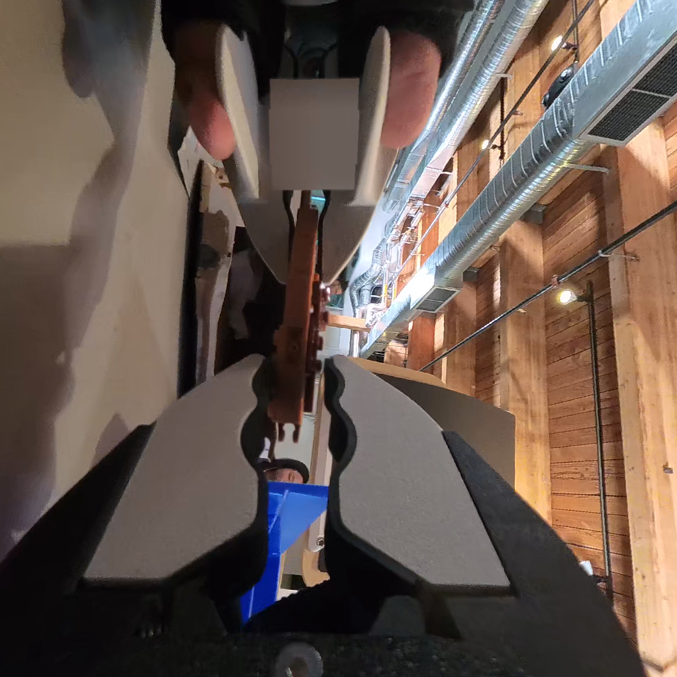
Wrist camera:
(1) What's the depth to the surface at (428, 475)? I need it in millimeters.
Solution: 83 millimeters
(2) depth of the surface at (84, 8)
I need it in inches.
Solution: 4.6 inches
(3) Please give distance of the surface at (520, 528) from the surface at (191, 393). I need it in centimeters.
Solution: 7.9 centimeters
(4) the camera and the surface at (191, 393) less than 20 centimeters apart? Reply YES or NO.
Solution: YES
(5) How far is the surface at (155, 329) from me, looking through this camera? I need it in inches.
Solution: 8.5 inches
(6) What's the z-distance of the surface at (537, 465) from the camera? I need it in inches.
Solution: 141.9 inches
